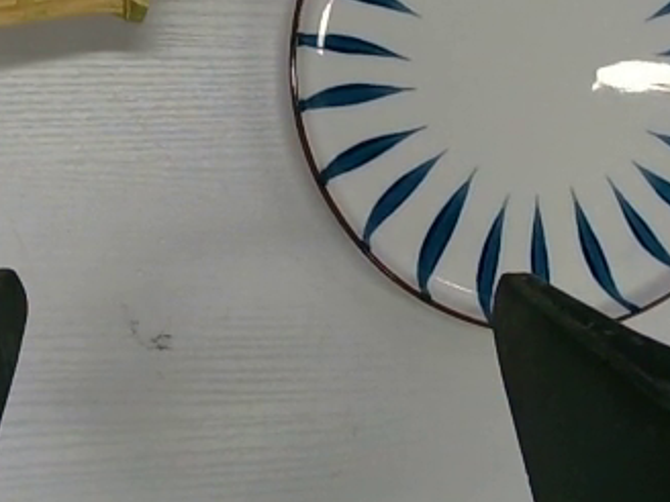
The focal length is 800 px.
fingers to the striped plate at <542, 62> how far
Around 21.0 cm, I'd say.
